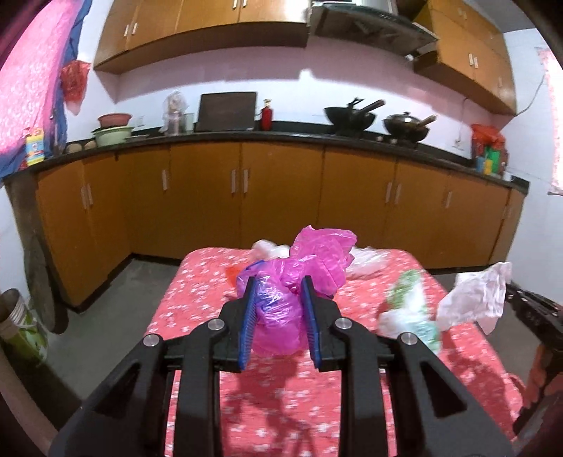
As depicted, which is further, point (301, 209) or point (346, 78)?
point (346, 78)

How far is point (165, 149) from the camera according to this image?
93.9 cm

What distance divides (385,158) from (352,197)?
0.27 m

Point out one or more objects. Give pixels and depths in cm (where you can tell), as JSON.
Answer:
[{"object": "white bag", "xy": [475, 299]}, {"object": "crumpled pink plastic bag", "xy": [317, 257], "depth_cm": 13.6}, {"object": "bucket", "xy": [18, 323]}, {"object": "blurred white-and-green wrapper", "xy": [408, 309], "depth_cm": 23.3}]

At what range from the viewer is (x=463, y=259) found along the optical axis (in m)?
1.16

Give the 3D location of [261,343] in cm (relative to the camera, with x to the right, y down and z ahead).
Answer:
(-1.1, 6.2, 10.5)

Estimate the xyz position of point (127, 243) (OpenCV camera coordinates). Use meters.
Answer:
(-0.987, 0.097, 1.142)

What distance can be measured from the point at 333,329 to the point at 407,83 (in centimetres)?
191.7

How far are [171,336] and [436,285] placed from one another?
20.36 inches

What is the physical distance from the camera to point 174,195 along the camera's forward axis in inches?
40.59

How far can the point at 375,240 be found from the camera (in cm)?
111.2

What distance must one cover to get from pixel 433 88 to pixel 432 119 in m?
0.88

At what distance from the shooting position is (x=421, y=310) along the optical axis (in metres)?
0.23

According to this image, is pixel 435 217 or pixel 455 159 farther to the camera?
pixel 455 159

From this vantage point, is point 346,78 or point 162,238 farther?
point 346,78

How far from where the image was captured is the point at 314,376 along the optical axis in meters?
0.22

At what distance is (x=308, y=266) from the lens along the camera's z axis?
0.13m

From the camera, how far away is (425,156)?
0.92 m
